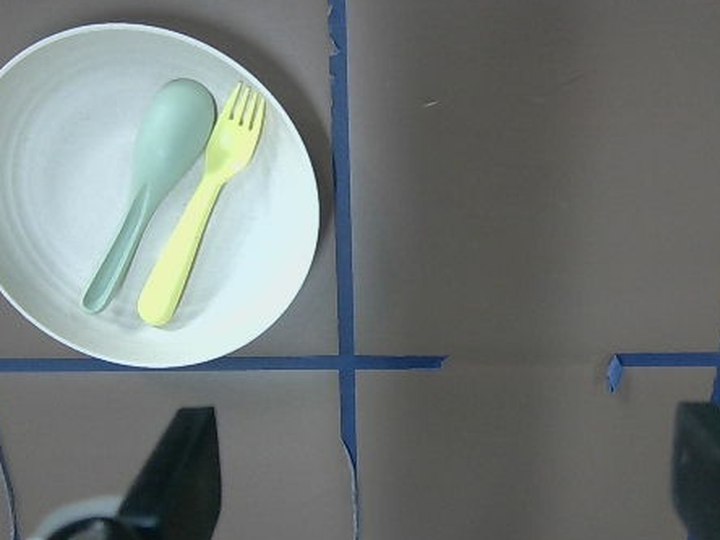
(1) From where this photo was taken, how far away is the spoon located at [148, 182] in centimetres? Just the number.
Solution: 42.3
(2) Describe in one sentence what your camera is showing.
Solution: A pale round plate holding a green spoon and a yellow fork sits on a brownish-grey surface marked with blue tape, with dark gripper fingers at the bottom edge of the view.
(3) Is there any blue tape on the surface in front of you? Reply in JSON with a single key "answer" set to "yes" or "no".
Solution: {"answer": "yes"}
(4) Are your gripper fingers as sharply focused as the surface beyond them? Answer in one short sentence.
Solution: No, the gripper fingers look blurrier than the surface.
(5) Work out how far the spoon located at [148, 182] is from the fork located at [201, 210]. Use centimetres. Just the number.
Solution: 3.3
